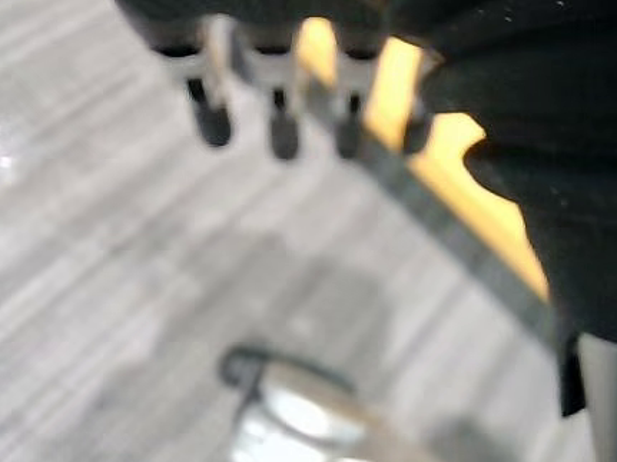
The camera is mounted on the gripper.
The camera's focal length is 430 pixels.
Of the spot at <33, 332> and the spot at <319, 212>, the more remote from the camera is the spot at <319, 212>.
From the viewpoint of this photo, the spot at <142, 278> is 55 cm away.
The camera depth at the spot at <103, 70> is 63 cm.
Looking through the camera, the spot at <611, 165> is about 8 cm away.
Comparing the spot at <166, 374> with the spot at <567, 86>, the nearer to the camera is the spot at <567, 86>.
